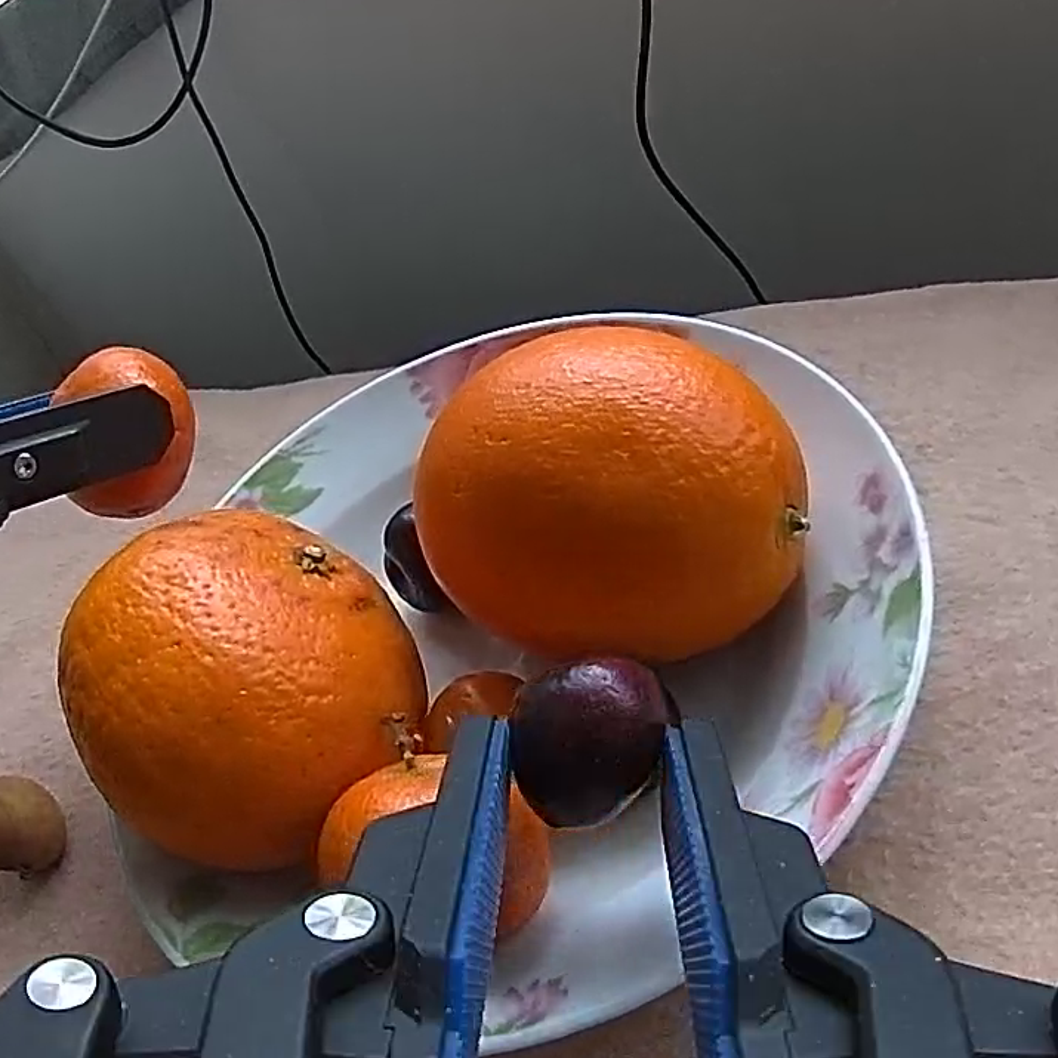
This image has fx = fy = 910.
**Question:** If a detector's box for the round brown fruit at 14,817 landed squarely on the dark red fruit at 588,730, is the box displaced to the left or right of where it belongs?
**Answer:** right

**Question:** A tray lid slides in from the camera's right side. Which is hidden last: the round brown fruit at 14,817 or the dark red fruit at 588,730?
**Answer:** the round brown fruit

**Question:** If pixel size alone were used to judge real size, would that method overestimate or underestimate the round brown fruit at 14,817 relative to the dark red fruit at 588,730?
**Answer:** underestimate

